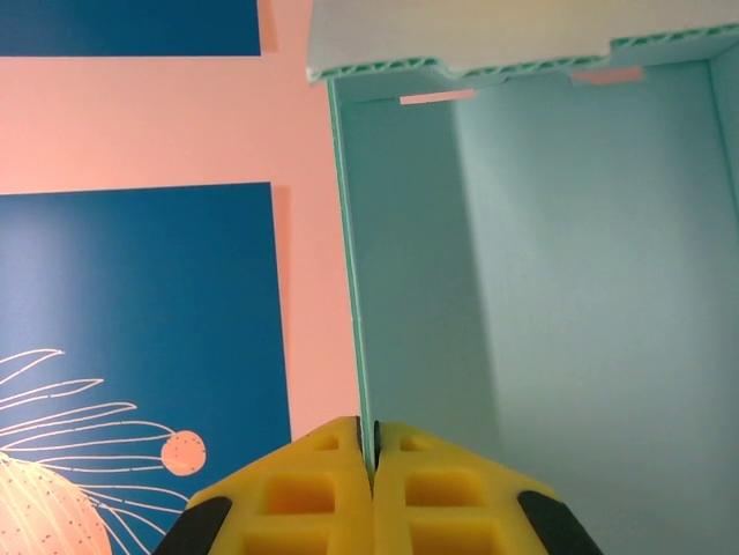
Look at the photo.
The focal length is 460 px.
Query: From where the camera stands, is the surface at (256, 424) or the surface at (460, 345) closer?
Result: the surface at (460, 345)
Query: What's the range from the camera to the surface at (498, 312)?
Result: 10.9 centimeters
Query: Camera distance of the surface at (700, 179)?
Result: 11.4 centimeters
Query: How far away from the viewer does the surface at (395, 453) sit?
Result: 7.6 centimeters
